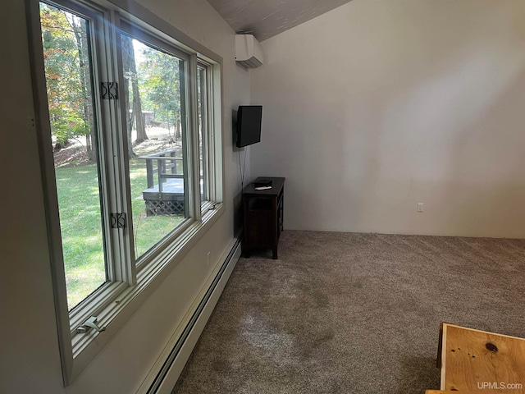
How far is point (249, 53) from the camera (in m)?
3.717
